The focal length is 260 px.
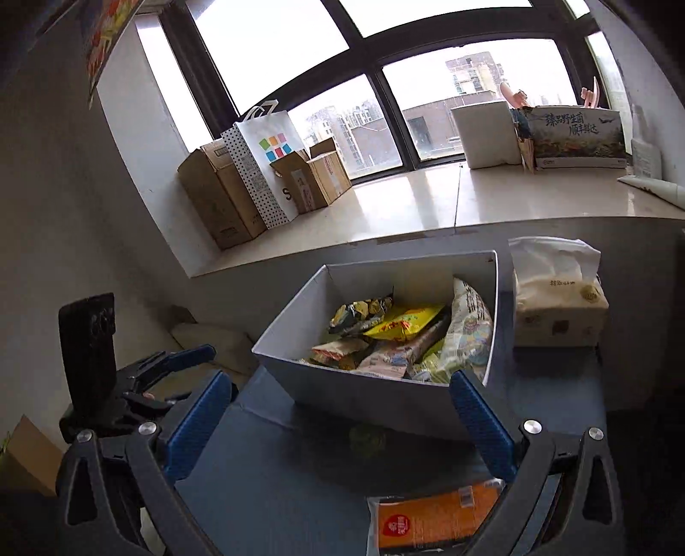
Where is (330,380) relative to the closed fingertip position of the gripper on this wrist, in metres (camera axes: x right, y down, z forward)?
(-0.009, 0.052, 0.137)

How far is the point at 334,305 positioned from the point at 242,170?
24.42 inches

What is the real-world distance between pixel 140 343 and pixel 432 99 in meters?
1.62

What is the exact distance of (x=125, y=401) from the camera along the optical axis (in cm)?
14.1

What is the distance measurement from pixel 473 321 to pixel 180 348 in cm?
140.3

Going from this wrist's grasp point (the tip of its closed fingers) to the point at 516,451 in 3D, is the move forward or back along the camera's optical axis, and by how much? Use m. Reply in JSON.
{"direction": "back", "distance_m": 0.074}

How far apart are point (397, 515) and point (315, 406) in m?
0.20

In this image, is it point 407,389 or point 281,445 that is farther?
point 281,445

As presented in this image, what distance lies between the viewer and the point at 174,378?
1.09 m

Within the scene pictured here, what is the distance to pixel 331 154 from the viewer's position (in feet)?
2.77

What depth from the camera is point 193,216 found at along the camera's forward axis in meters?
0.89

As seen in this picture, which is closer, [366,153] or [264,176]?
[264,176]

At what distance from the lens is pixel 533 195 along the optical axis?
352 mm

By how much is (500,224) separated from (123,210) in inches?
51.08

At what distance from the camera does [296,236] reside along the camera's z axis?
0.67 meters

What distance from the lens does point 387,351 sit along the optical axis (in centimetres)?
31.0

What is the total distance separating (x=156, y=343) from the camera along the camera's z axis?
1102mm

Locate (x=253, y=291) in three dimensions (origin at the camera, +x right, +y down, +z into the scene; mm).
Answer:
(-240, -15, 727)

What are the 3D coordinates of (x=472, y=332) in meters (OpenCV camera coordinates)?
(0.144, 0.039, 0.253)

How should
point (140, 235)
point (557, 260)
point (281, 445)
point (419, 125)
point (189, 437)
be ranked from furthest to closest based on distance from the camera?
point (140, 235)
point (419, 125)
point (281, 445)
point (557, 260)
point (189, 437)

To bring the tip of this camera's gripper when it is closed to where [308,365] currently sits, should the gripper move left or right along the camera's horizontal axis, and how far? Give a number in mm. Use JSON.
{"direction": "left", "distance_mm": 31}

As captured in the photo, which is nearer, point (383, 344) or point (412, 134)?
point (383, 344)

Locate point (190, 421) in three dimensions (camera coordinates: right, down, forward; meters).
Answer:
(-0.051, 0.044, 0.073)

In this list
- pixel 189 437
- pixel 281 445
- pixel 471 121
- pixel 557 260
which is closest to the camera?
pixel 189 437

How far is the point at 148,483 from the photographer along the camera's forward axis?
0.135 feet

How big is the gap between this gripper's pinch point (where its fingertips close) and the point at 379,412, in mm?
171

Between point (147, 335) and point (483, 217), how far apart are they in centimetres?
142.2
